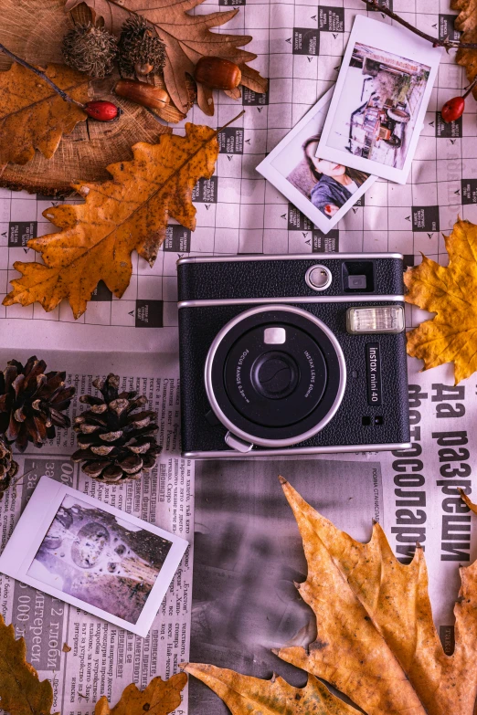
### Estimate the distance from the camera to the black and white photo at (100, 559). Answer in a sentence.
The depth of the black and white photo at (100, 559) is 505mm.

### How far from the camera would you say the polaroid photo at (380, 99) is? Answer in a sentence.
Judging by eye, the polaroid photo at (380, 99) is 522mm from the camera.

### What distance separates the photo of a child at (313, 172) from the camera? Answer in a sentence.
Seen from the camera, the photo of a child at (313, 172) lies at a depth of 521mm.

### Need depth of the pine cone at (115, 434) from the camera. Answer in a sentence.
Along the camera's viewing axis, the pine cone at (115, 434) is 472mm out.

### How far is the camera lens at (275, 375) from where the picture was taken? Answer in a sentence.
Looking through the camera, the camera lens at (275, 375) is about 462mm away.

